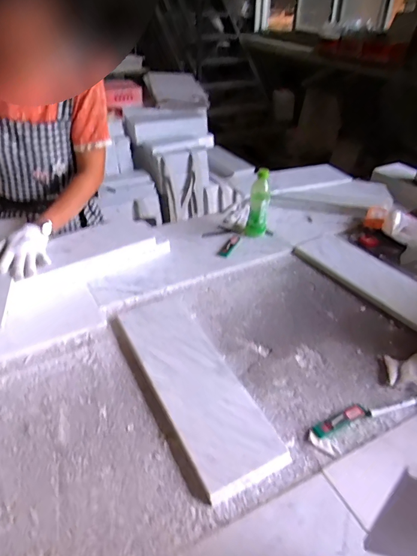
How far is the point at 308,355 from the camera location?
847 mm

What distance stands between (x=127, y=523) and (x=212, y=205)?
1902 mm

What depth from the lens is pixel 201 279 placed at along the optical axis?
105.1 cm

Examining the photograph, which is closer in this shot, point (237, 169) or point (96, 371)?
point (96, 371)

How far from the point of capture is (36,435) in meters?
0.68

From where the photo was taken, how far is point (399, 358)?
82.1cm

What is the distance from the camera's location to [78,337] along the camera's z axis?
0.87 metres

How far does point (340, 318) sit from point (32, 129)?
0.92 meters

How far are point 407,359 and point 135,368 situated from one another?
0.57 m

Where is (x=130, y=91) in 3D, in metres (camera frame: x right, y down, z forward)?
(-0.514, -1.237, 2.585)

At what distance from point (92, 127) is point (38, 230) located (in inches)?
12.16

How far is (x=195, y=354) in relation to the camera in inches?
32.33

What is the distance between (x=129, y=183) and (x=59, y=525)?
73.79 inches

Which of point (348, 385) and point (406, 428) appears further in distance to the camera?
point (348, 385)

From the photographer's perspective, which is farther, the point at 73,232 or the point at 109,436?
the point at 73,232

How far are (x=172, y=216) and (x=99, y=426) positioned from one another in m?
1.70

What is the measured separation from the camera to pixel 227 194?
2316 mm

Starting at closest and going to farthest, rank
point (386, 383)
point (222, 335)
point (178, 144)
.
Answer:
point (386, 383), point (222, 335), point (178, 144)

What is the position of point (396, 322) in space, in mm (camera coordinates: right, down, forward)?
(445, 104, 924)

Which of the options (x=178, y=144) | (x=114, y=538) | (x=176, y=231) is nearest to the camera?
(x=114, y=538)

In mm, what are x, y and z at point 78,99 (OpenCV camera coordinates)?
(-336, -461, 1009)

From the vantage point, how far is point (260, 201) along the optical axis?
1.14m

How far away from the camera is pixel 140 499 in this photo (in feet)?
1.99
